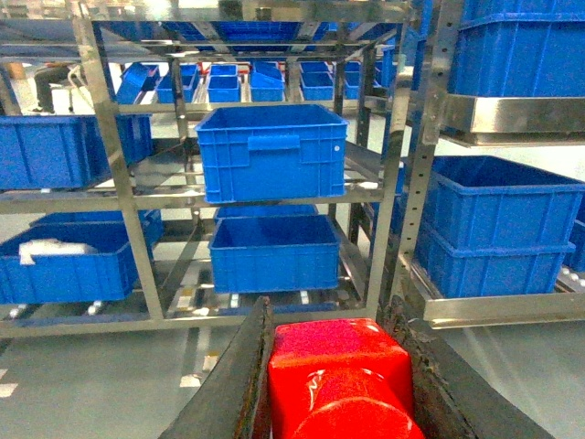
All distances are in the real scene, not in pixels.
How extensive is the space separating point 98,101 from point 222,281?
63.3cm

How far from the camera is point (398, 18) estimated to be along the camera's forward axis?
0.75 meters

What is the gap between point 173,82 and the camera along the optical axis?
1423 millimetres

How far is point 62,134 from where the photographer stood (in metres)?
0.89

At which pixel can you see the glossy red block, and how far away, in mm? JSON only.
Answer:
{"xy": [339, 375], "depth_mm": 74}

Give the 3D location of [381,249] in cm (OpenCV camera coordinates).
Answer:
(23.5, 5.7, 102.5)

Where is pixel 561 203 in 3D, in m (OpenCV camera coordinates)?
(0.678, -0.065, 0.935)

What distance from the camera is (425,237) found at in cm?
114.6

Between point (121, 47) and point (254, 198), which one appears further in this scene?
point (121, 47)

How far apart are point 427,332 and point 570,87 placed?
89.7 centimetres

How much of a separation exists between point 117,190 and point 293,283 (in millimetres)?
603

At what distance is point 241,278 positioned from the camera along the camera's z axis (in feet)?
3.92

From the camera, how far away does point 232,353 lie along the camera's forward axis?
0.236ft

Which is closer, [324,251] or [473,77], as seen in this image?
[473,77]

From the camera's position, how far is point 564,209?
0.94 m

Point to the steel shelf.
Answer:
(110, 165)

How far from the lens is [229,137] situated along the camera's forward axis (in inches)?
29.34

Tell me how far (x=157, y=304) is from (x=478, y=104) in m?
0.97

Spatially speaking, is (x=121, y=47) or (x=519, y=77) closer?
(x=519, y=77)
